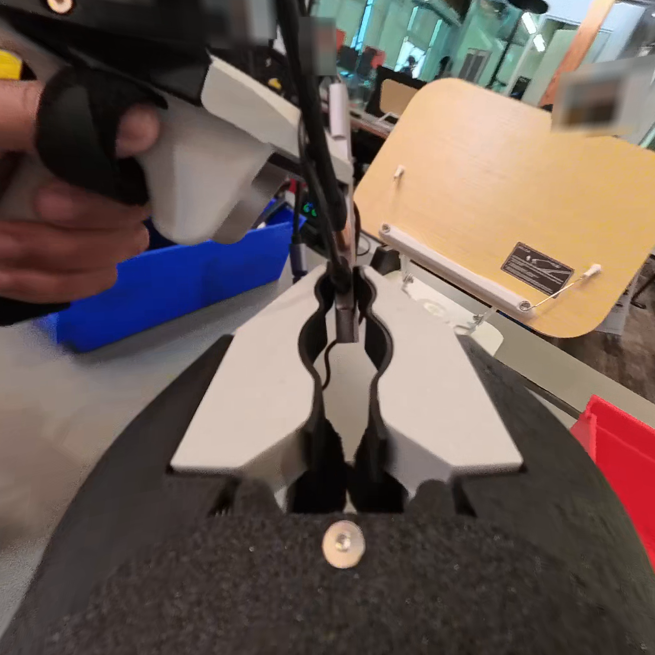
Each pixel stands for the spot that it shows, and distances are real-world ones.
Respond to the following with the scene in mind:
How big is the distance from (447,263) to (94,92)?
0.38 metres

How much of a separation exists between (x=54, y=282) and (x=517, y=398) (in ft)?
0.54

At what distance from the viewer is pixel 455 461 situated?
2.54 inches

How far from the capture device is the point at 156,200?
12.2 cm

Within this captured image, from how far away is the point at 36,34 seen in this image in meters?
0.10

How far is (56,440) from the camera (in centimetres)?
27.9

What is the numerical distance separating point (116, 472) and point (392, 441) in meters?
0.05

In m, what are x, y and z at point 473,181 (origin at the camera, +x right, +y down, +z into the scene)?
(0.189, -0.189, 0.421)

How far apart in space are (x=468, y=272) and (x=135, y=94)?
37.1 centimetres

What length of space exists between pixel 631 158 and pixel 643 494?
1.171ft

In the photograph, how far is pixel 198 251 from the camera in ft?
1.16

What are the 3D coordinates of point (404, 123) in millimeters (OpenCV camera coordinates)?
(109, -284, 455)

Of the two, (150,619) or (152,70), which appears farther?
(152,70)

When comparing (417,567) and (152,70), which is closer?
(417,567)

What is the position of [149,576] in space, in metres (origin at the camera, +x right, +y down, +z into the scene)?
(-0.023, 0.033, 0.051)

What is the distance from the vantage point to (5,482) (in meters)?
0.25

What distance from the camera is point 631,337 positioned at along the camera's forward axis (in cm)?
245.0

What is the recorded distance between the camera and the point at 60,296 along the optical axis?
0.479ft

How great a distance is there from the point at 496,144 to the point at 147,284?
1.419ft

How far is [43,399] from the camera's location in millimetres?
300
